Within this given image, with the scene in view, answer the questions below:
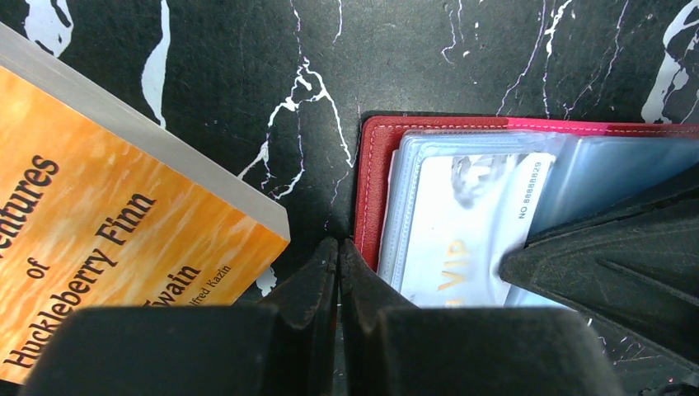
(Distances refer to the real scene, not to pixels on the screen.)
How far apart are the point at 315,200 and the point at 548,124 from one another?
0.098 metres

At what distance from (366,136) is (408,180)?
22mm

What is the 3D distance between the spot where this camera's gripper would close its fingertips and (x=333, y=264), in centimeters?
3.8

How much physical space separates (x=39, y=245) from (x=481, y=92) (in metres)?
0.153

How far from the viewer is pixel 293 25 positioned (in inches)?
4.27

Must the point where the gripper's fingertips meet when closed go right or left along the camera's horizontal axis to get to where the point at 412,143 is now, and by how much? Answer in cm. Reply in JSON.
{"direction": "right", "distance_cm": 2.6}

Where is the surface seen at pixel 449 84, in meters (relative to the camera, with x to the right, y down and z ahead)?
(0.038, -0.042, 0.128)

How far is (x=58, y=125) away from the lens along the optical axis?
0.088 m

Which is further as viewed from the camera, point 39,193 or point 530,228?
point 530,228

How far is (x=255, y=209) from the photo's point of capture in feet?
0.383

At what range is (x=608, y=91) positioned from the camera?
14.3cm

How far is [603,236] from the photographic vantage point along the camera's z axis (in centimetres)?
13.3

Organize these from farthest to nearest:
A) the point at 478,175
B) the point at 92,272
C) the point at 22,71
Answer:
the point at 478,175 → the point at 92,272 → the point at 22,71

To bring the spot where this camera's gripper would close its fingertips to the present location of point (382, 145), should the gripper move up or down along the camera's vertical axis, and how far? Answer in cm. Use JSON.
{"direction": "up", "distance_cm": 3.8}

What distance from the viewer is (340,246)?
137 mm

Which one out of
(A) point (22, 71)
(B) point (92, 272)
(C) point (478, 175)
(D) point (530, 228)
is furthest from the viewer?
(D) point (530, 228)

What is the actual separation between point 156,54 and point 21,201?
0.181ft

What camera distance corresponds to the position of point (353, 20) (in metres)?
0.111

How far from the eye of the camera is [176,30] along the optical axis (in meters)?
0.103

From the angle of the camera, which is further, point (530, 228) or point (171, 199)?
point (530, 228)

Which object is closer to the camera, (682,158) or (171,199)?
(171,199)

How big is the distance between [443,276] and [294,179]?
76 millimetres

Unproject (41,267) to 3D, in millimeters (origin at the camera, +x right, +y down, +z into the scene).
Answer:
(-92, 20, 107)

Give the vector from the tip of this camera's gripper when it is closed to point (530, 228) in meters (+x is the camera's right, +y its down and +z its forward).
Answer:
(0.084, -0.006, 0.005)

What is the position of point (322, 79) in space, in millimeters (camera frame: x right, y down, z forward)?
(-7, -40, 118)

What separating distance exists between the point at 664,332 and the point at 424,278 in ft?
0.302

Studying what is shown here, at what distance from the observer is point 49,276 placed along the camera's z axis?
4.28 inches
